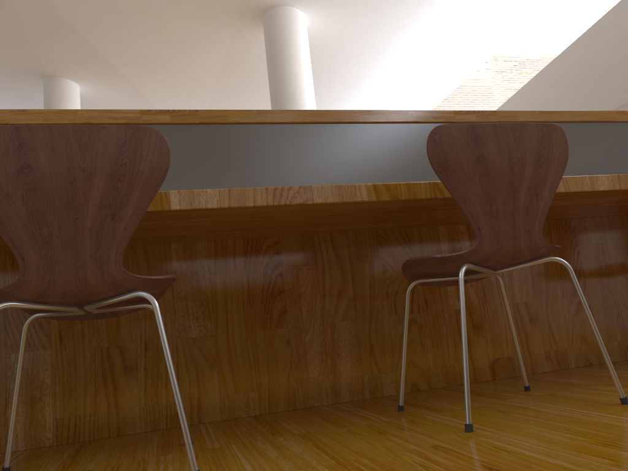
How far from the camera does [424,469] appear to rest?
0.90 meters

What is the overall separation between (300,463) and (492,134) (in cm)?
85

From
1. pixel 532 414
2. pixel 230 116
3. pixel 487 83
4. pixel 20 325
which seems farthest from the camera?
pixel 487 83

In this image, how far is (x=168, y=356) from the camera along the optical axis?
104 cm

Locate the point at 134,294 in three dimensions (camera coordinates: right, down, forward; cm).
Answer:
(-36, 12, 108)

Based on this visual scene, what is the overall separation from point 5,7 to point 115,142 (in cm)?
543

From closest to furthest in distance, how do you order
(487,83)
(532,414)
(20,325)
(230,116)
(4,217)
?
(4,217)
(532,414)
(20,325)
(230,116)
(487,83)

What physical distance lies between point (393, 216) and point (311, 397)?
0.63m

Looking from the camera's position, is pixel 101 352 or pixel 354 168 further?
pixel 354 168

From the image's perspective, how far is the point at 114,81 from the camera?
6.84m

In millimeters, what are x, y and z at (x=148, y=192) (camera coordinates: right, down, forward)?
(-331, -86, 1088)

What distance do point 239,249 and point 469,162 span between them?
2.66 feet

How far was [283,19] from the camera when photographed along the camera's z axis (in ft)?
16.9

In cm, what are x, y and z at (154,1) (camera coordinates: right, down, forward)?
(-150, -221, 514)

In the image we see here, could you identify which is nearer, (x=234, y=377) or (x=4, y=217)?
(x=4, y=217)

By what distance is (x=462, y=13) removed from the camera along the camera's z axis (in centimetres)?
526

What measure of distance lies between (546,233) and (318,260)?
0.91 metres

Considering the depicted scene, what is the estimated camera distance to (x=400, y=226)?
1.87 m

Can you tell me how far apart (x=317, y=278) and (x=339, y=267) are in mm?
85

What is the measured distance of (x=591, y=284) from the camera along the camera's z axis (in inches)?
82.2

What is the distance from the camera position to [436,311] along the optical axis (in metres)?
1.90

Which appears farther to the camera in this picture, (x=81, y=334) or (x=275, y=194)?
(x=81, y=334)

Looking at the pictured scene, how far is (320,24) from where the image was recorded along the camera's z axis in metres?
5.47
